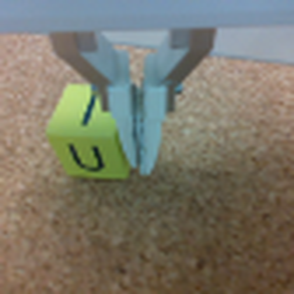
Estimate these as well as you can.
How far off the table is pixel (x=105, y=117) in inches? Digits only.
1.5
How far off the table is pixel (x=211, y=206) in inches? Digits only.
0.0
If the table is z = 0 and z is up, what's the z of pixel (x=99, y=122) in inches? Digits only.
1.5
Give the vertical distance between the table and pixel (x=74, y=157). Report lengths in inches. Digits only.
0.8
